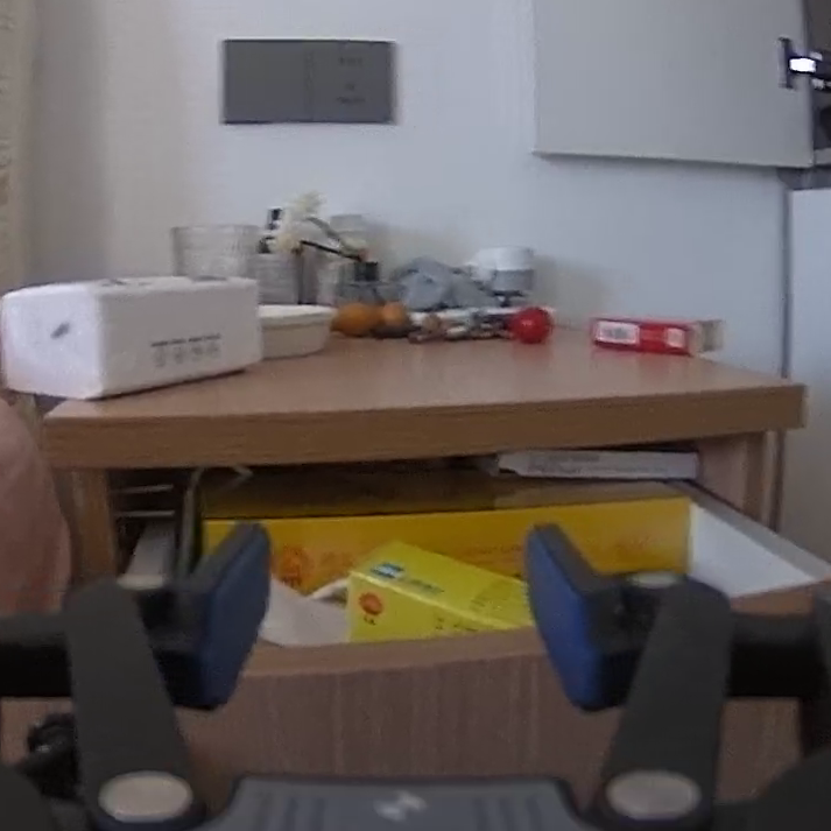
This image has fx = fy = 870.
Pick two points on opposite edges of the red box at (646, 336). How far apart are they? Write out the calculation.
Physical size ~ 9.9 cm
Endpoints: (591, 334), (722, 339)
Size in pixels = sqrt((722 - 591)**2 + (339 - 334)**2) = 131 px
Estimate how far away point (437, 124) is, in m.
0.872
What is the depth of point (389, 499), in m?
0.457
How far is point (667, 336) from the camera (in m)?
0.589
